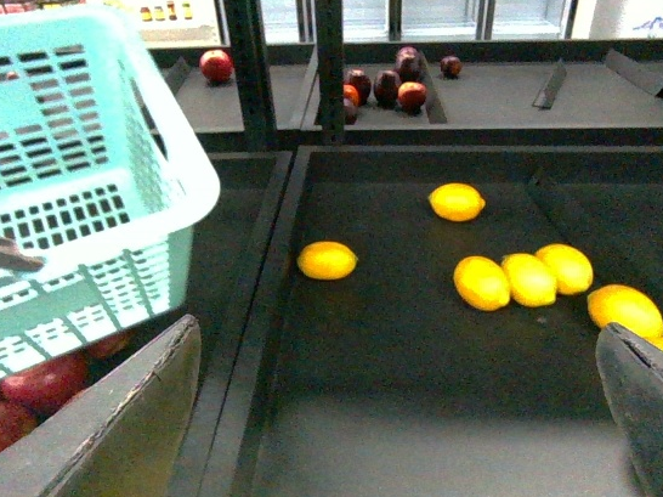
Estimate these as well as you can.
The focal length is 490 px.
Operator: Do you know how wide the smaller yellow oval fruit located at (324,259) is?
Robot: 0.059 m.
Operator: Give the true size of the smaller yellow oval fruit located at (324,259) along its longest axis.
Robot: 0.089 m.
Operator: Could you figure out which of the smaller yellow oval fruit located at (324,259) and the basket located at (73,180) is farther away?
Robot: The smaller yellow oval fruit.
